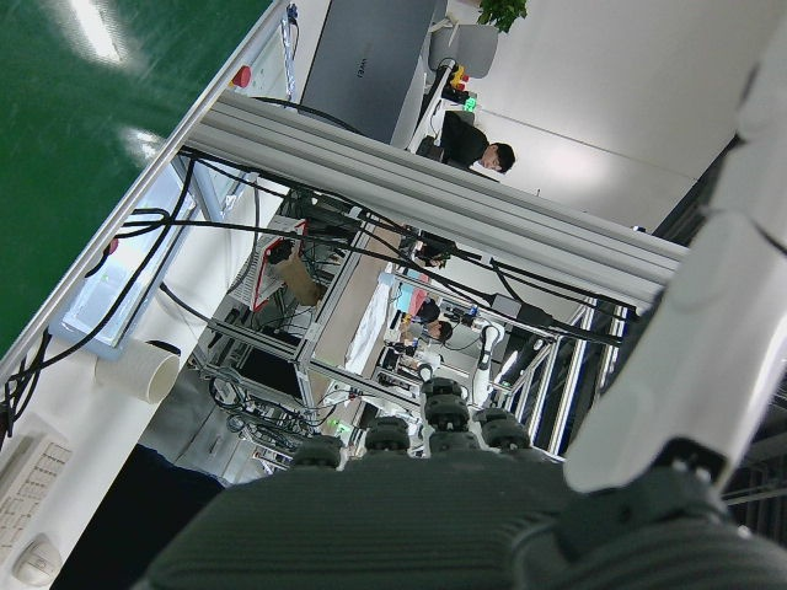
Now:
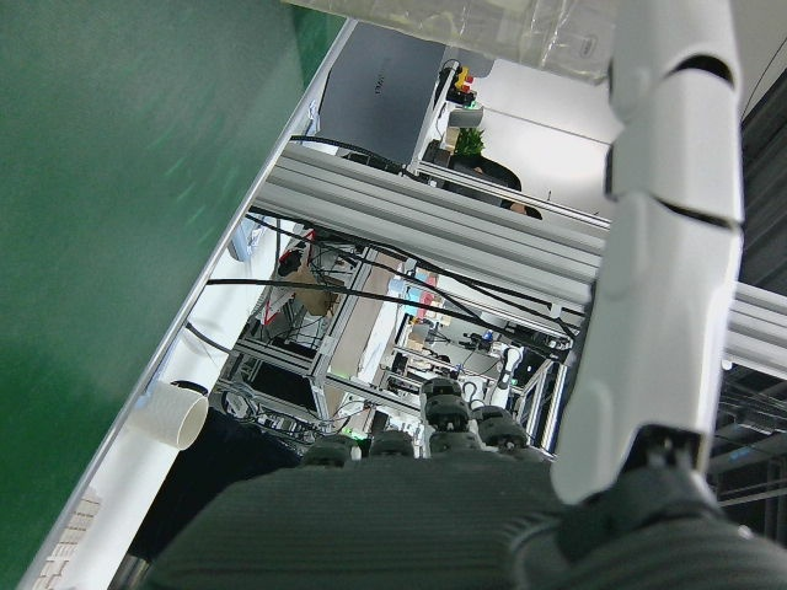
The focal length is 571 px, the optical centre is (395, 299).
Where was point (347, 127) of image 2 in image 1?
[328, 106]
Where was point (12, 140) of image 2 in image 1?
out of view
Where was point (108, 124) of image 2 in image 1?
[37, 11]
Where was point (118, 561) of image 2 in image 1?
[90, 514]
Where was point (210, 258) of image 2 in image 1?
[147, 166]
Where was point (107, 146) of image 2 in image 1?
[37, 31]
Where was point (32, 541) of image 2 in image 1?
out of view
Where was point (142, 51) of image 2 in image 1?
out of view
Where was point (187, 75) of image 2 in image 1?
out of view
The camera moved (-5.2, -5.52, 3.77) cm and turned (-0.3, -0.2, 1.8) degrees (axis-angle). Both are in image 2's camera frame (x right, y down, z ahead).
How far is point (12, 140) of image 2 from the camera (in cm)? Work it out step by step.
Match in image 1: out of view, so can't triangulate
Depth ≈ 15.9 cm
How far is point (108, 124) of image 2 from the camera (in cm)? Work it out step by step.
Match in image 1: (37, 11)
Lens distortion: small
With the camera's turn undone = (37, 11) rotated by (0.3, 0.2, -1.8) degrees = (30, 19)
Disparity in y = 19 - 124 = -105 px
Pixels from centre = 19 - 299 = -280 px
Depth = (focal length × move down - pixels from centre × move ahead) / disparity = (571 × (-5.52) - (-280) × 3.77) / (-105) = (-3151.92 - (-1055.6)) / (-105) = -2096.32 / (-105) = 20.0 cm
